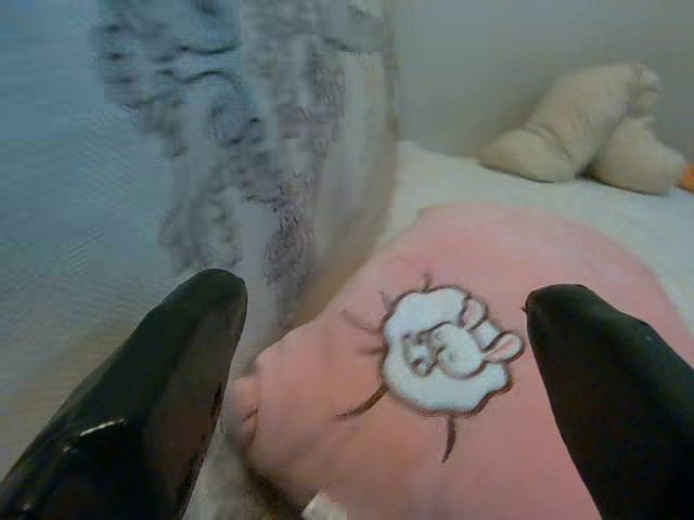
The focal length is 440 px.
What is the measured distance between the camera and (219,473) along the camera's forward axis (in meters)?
0.183

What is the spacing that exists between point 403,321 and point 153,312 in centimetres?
16.7

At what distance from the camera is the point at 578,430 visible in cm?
7.9

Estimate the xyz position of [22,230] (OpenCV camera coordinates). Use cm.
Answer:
(-6.6, -0.7, 8.7)

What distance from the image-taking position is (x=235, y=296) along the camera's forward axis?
0.099m

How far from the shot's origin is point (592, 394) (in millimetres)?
75

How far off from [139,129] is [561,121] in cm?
116.1

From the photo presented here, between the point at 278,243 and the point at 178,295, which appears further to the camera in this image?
the point at 278,243

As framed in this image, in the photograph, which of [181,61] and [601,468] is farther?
[181,61]

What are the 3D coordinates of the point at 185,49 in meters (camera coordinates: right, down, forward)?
(-0.055, -0.072, 0.146)

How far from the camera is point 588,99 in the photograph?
3.453 feet

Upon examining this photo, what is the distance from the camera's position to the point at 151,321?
2.99 inches

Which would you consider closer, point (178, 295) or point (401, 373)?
point (178, 295)

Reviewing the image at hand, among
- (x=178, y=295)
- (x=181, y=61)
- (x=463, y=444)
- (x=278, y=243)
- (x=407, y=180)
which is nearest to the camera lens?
(x=178, y=295)

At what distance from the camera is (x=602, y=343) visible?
2.92 inches

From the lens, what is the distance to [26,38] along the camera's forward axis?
0.088m

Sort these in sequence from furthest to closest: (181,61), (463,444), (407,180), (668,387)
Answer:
(407,180) > (463,444) > (181,61) > (668,387)

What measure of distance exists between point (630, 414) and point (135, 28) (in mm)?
147

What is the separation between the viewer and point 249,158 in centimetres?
19.9

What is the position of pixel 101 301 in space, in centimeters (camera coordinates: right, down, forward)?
(-6.3, 1.0, 11.1)

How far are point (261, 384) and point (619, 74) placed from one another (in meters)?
1.206

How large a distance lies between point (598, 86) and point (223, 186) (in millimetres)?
1163

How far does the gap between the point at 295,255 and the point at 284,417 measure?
0.113 m
